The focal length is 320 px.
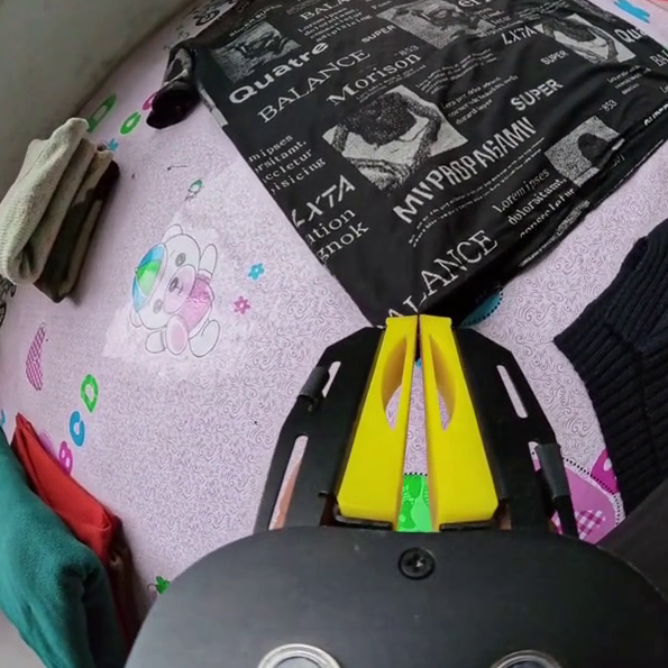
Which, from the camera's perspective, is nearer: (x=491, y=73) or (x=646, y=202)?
(x=646, y=202)

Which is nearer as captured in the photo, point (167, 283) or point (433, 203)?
point (433, 203)

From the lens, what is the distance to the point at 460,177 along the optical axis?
0.247m

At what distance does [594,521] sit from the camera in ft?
0.576

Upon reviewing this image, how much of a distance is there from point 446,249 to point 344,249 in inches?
3.40

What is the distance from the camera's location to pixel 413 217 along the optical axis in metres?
0.253

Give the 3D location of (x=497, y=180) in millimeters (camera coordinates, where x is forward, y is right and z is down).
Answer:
(236, 141, -140)

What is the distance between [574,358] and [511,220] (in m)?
0.128

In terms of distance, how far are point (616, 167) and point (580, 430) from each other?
10.31 inches

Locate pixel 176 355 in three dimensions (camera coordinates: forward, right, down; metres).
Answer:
(0.310, -0.162, 0.022)

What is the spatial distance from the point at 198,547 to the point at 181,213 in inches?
14.02

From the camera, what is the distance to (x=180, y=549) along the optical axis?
0.286 m

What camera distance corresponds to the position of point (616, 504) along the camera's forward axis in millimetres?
171

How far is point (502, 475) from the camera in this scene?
6.2 cm

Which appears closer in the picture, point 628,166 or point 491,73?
point 628,166

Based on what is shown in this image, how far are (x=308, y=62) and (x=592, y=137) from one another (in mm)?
348

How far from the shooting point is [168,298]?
32.4cm

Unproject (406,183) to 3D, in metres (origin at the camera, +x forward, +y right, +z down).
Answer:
(0.260, 0.061, -0.136)

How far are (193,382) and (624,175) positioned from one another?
18.72 inches

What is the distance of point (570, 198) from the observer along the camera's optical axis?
0.213 m

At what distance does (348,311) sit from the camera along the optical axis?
0.261 meters
